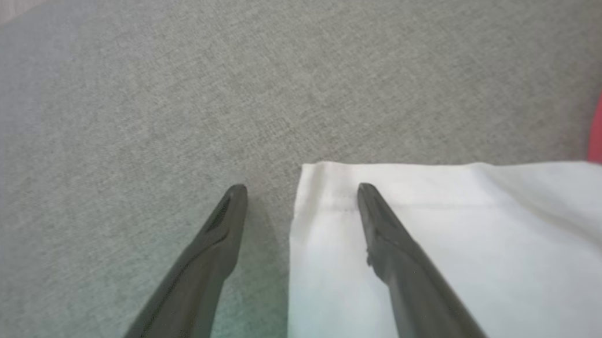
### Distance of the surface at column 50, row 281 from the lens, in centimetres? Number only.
10.2

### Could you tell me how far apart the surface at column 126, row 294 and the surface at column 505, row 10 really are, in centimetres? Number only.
19.6

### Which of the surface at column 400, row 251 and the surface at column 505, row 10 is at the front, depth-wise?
surface at column 400, row 251

